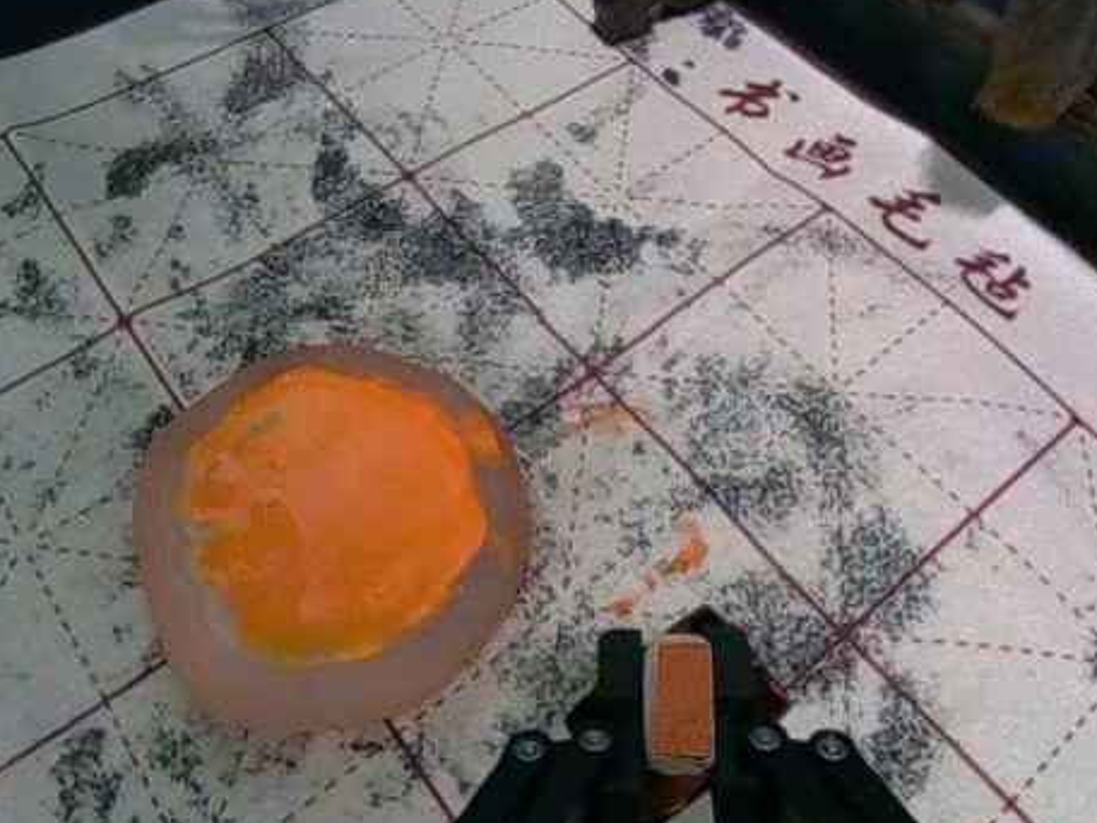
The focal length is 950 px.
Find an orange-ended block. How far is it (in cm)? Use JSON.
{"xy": [682, 701], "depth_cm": 14.2}
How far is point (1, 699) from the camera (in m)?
0.22
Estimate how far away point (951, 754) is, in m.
0.22
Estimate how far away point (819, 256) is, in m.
0.30
